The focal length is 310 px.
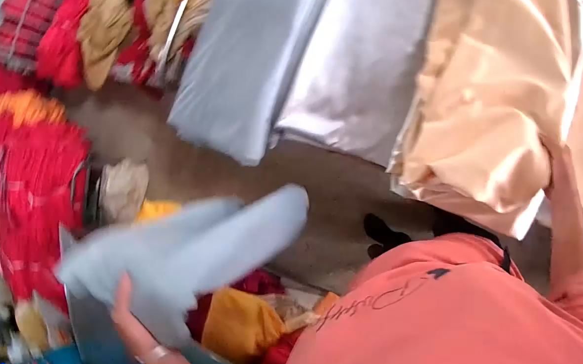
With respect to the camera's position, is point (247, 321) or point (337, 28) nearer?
point (337, 28)

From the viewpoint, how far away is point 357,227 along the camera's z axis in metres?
1.320

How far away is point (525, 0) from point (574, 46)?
138mm

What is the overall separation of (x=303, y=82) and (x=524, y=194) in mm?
466

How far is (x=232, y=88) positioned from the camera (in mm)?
626

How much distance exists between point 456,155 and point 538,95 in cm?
18.1

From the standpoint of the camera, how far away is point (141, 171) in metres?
1.735

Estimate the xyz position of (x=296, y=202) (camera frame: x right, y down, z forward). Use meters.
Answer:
(0.011, 0.044, 0.654)

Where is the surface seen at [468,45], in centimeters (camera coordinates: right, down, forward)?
(31.0, -24.5, 43.9)

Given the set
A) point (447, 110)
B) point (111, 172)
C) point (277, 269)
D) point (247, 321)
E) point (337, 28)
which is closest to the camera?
point (447, 110)

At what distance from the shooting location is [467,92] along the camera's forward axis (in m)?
0.431

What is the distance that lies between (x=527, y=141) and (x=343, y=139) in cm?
35.3

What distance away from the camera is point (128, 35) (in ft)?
4.569

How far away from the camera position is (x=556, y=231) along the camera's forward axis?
1.061 feet

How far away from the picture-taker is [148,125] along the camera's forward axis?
1687 mm

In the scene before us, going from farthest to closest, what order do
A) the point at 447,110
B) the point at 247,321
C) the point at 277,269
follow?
the point at 277,269
the point at 247,321
the point at 447,110

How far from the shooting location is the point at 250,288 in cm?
119.1

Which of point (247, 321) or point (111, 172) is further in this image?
point (111, 172)

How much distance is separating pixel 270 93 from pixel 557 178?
55.3cm

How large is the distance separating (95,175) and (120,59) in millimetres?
769

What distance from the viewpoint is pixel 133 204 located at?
170.9 centimetres

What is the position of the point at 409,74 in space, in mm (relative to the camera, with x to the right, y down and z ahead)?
(229, -212, 542)
